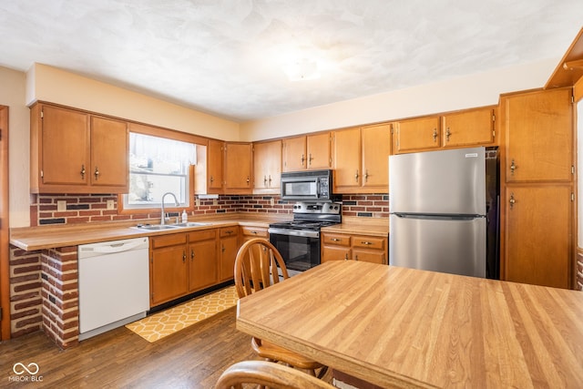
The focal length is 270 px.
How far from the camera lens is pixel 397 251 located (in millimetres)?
2537

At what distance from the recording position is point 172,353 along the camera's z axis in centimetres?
208

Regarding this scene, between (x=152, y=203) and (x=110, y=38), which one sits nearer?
(x=110, y=38)

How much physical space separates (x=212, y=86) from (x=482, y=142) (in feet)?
9.03

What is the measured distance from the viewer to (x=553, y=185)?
2062 millimetres

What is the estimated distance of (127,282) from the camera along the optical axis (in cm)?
252

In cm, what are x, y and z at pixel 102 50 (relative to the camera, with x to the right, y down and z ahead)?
(-149, -114, 212)

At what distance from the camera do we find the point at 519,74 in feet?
7.80

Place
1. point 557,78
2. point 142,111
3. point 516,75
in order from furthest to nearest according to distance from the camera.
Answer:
point 142,111, point 516,75, point 557,78

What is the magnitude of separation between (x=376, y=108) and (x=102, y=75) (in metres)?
2.85

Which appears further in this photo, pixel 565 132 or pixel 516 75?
pixel 516 75

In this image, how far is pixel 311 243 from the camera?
10.2 feet

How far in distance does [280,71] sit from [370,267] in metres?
1.93

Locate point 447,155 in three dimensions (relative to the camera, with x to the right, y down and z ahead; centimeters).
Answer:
(138, -35, 236)

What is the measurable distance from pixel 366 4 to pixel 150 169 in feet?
9.82

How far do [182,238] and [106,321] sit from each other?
3.26 feet

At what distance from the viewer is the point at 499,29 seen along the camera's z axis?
186 centimetres

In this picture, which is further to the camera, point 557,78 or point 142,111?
point 142,111

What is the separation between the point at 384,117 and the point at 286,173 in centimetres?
144

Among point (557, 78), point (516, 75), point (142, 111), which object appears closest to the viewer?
point (557, 78)

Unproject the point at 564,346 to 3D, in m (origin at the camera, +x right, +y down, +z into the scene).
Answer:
(0.76, 0.42, 0.75)

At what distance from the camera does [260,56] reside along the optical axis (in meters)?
2.24

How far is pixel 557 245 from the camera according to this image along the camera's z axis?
2.04 meters
